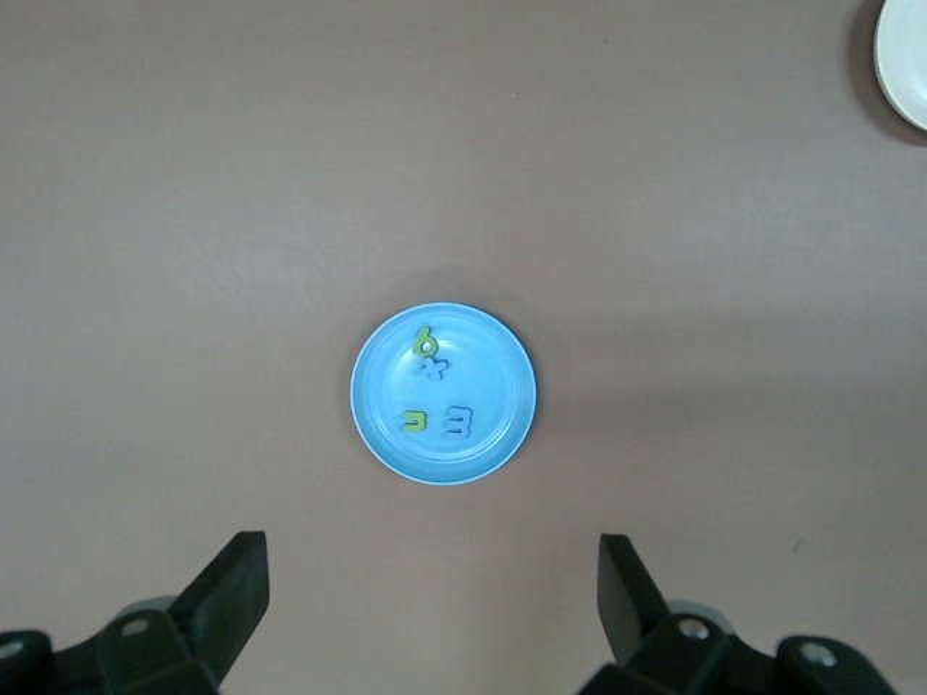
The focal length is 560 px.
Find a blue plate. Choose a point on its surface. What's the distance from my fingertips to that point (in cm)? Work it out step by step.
Where the fingertips would meet: at (432, 565), depth ≈ 16.4 cm
Blue plate: at (442, 380), depth ≈ 62.2 cm
Forward = object depth - fingertip depth = 62.2 - 16.4 = 45.8 cm
Right of the fingertips ≈ -1.8 cm
Down from the fingertips ≈ -3.3 cm
Straight-line distance = sqrt(forward^2 + right^2 + down^2) = sqrt(45.8^2 + (-1.8)^2 + (-3.3)^2) = 46.0 cm
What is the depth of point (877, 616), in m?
0.656
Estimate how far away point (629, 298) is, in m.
0.615
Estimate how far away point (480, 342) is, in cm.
61.5
